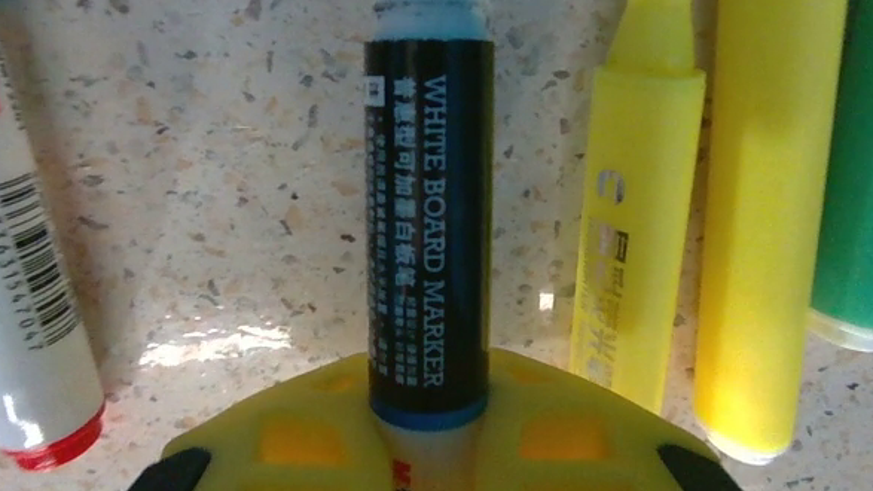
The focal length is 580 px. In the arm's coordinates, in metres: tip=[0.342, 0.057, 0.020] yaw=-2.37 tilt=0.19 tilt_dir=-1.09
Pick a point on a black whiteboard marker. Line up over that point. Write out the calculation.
Black whiteboard marker: at (429, 235)
Spot straight below the gripper: (431, 383)
Offset right in the picture ≈ -0.001 m
Offset up in the picture ≈ 0.033 m
Picture right, in the arm's axes = (cos(yaw), sin(yaw)) = (cos(-2.37), sin(-2.37)) = (-0.717, -0.697)
Picture up, in the arm's axes = (-sin(yaw), cos(yaw)) = (0.697, -0.717)
Move = offset right × picture right + offset up × picture up = -0.001 × (-0.717, -0.697) + 0.033 × (0.697, -0.717) = (0.024, -0.023) m
Goal = tip + move = (0.342, 0.057) + (0.024, -0.023) = (0.366, 0.034) m
Length of the move = √(0.024² + (-0.023)²) = 0.033 m
Lined up before moving (within 0.02 m)? 0.033 ≥ 0.02, so no
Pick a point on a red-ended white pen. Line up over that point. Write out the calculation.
Red-ended white pen: at (5, 250)
Spot straight below the gripper: (431, 383)
Offset right in the picture ≈ -0.058 m
Offset up in the picture ≈ 0.026 m
Picture right, in the arm's axes = (cos(yaw), sin(yaw)) = (cos(-2.37), sin(-2.37)) = (-0.717, -0.697)
Picture up, in the arm's axes = (-sin(yaw), cos(yaw)) = (0.697, -0.717)
Move = offset right × picture right + offset up × picture up = -0.058 × (-0.717, -0.697) + 0.026 × (0.697, -0.717) = (0.060, 0.022) m
Goal = tip + move = (0.342, 0.057) + (0.060, 0.022) = (0.402, 0.079) m
Length of the move = √(0.060² + 0.022²) = 0.064 m
Lined up before moving (within 0.02 m)? 0.064 ≥ 0.02, so no
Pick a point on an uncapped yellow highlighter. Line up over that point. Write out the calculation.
Uncapped yellow highlighter: at (641, 191)
Spot straight below the gripper: (431, 383)
Offset right in the picture ≈ 0.029 m
Offset up in the picture ≈ 0.033 m
Picture right, in the arm's axes = (cos(yaw), sin(yaw)) = (cos(-2.37), sin(-2.37)) = (-0.717, -0.697)
Picture up, in the arm's axes = (-sin(yaw), cos(yaw)) = (0.697, -0.717)
Move = offset right × picture right + offset up × picture up = 0.029 × (-0.717, -0.697) + 0.033 × (0.697, -0.717) = (0.002, -0.044) m
Goal = tip + move = (0.342, 0.057) + (0.002, -0.044) = (0.344, 0.013) m
Length of the move = √(0.002² + (-0.044)²) = 0.044 m
Lined up before moving (within 0.02 m)? 0.044 ≥ 0.02, so no
